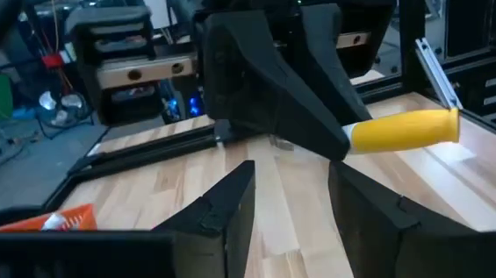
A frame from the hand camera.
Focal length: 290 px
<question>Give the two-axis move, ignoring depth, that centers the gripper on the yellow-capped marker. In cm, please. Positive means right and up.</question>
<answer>3.3, 2.4</answer>
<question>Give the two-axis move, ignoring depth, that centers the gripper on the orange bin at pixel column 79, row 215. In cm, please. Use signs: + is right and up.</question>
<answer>-27.1, -19.4</answer>
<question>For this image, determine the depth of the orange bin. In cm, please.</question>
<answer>38.8</answer>
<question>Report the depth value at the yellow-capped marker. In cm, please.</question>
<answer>8.6</answer>
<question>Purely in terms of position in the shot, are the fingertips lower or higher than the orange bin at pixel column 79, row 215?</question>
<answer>higher</answer>
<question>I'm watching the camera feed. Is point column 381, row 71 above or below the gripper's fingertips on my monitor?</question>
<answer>above</answer>
